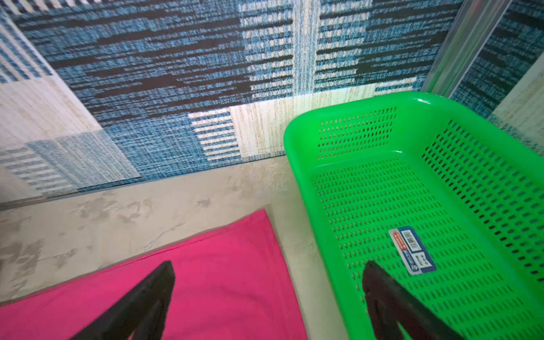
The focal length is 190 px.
I need to line up with the bright green perforated basket at pixel 294,141. How far sideways? (Unit: cm)
Answer:
3.9 to the right
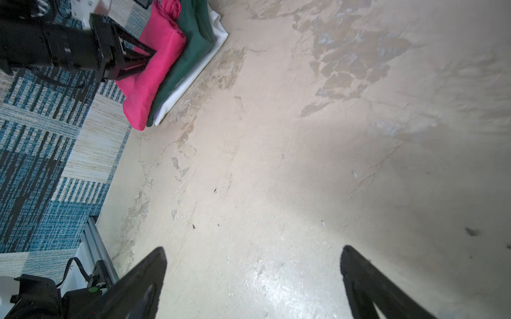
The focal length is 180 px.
I need to line up with the white shirt at pixel 193,74. How far sideways? (Unit: cm)
Answer:
12.2 to the left
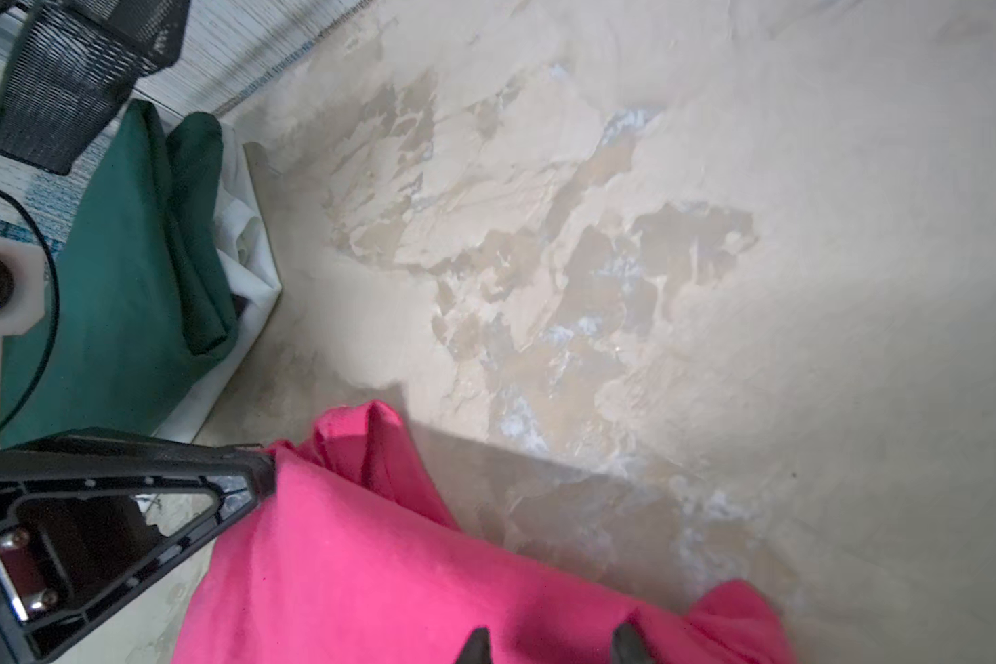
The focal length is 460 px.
I need to line up with the dark green t-shirt at pixel 120,278. How far sideways? (Unit: cm)
Answer:
25.8 to the left
